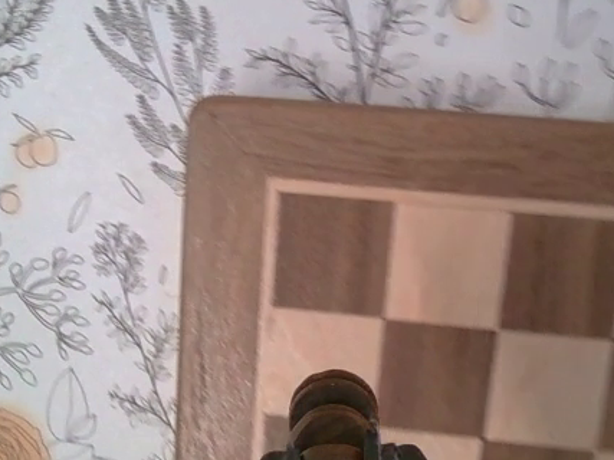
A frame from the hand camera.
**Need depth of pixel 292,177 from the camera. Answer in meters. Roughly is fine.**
Approximately 0.16 meters.

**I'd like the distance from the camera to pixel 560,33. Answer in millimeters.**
Approximately 170 millimeters.

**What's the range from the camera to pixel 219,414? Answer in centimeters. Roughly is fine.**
Approximately 17 centimeters.

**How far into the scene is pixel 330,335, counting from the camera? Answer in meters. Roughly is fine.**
Approximately 0.16 meters.

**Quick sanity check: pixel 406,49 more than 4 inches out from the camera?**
Yes.

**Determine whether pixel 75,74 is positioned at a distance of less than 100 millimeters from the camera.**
No.

